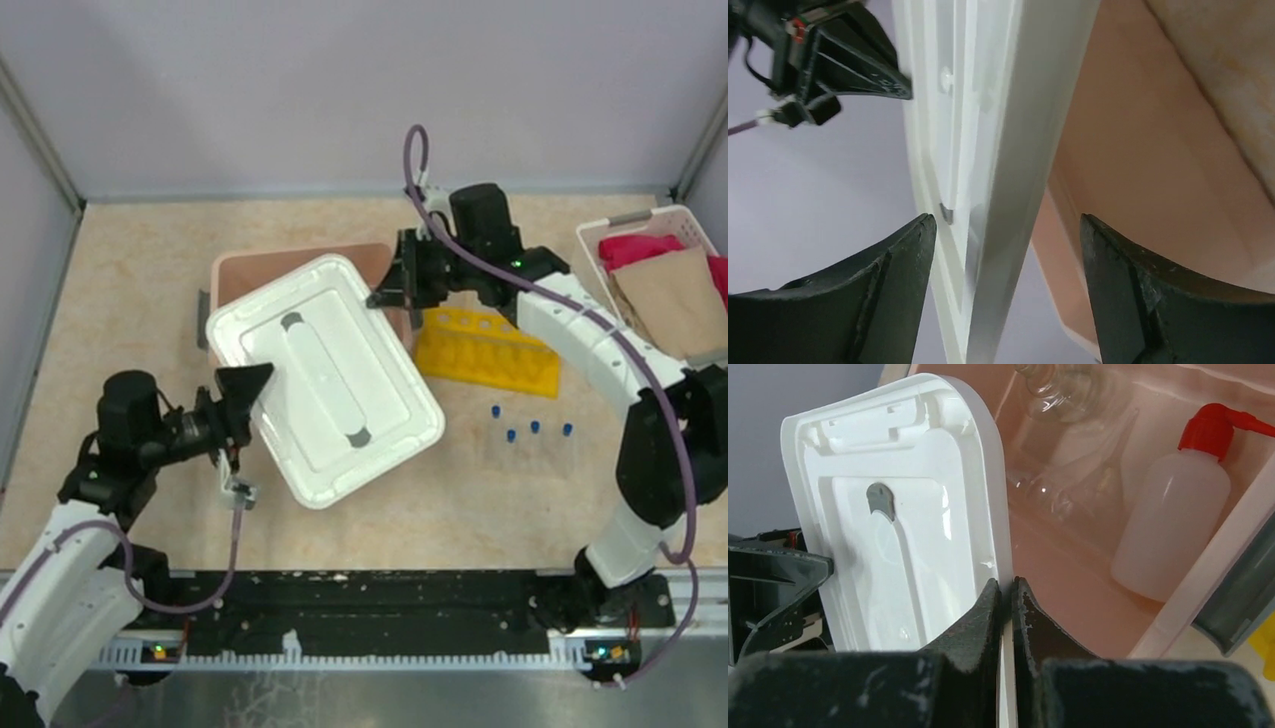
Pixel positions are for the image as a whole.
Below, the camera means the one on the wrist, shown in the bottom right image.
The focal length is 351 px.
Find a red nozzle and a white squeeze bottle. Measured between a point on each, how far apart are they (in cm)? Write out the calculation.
Red nozzle: pixel (1213, 425), depth ≈ 24.7 cm
White squeeze bottle: pixel (1170, 526), depth ≈ 25.4 cm
Difference in the image plane ≈ 7.7 cm
Depth difference = 25.4 - 24.7 = 0.7 cm
Straight-line distance = √(difference in the image plane² + depth difference²) = √(7.7² + 0.7²) = 7.7 cm
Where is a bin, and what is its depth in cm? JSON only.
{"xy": [1065, 574], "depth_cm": 36.8}
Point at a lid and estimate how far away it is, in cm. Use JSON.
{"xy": [911, 519], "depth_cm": 18.5}
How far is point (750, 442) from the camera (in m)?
0.596
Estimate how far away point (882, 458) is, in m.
0.183
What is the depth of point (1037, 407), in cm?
37.8
